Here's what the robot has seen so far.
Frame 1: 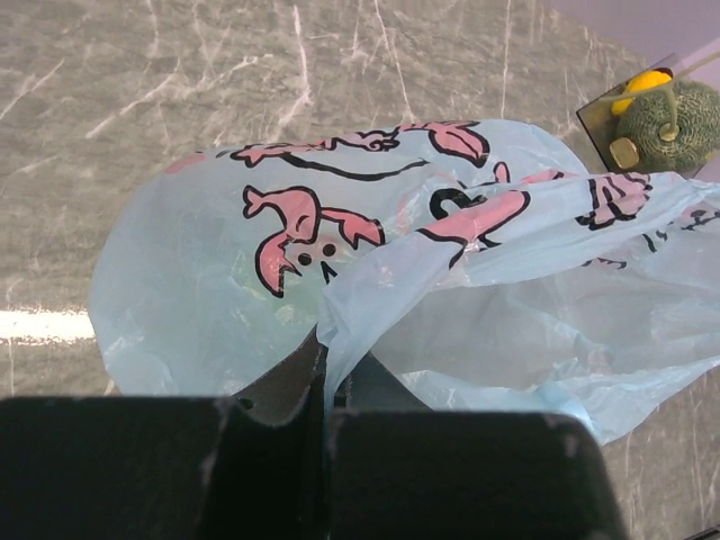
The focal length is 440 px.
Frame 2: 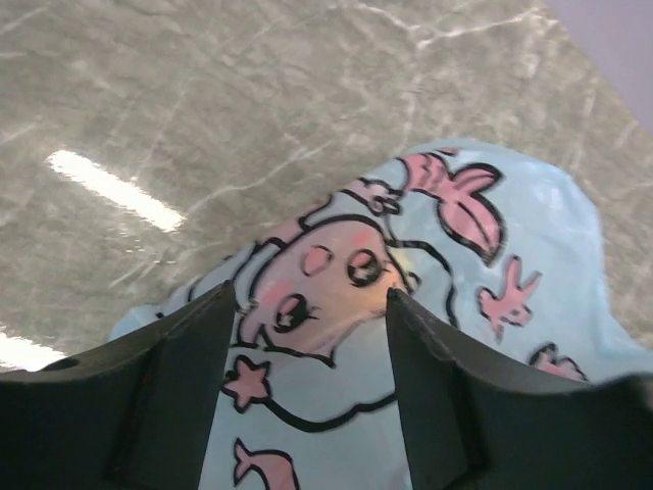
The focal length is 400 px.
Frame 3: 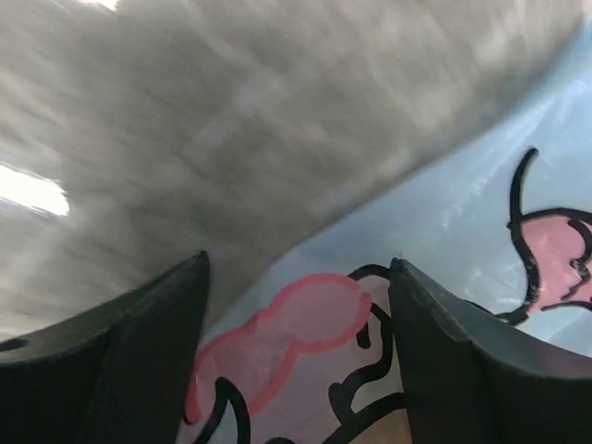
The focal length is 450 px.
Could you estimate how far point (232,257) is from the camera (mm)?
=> about 157 mm
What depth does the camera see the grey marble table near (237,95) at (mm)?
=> about 138 mm
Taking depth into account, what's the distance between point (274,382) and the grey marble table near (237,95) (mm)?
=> about 96 mm
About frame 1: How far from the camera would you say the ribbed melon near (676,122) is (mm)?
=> about 529 mm
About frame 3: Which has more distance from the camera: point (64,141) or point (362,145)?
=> point (362,145)
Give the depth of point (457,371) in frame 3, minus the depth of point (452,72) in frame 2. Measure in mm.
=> -288 mm
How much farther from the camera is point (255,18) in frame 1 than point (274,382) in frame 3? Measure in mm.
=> 223 mm
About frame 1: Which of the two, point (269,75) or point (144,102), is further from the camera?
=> point (269,75)
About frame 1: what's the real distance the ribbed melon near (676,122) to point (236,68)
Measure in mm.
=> about 516 mm
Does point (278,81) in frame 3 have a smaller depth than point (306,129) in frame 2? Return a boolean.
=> true
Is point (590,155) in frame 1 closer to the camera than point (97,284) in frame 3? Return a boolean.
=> false
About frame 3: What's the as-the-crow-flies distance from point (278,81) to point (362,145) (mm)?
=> about 38 mm
